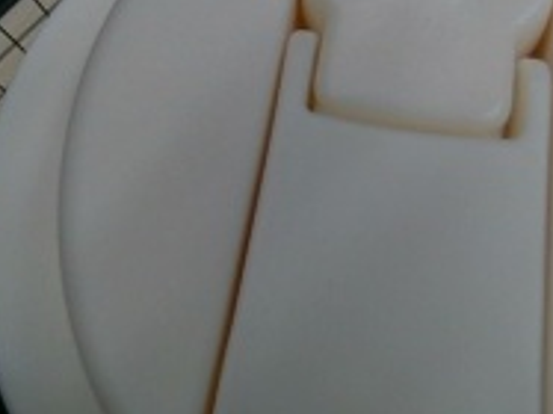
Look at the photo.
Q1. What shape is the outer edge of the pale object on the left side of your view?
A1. It is a smooth, rounded curve.

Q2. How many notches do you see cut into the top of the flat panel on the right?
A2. Just one.

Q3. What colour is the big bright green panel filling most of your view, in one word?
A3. White.

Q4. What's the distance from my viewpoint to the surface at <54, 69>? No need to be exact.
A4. 77 mm

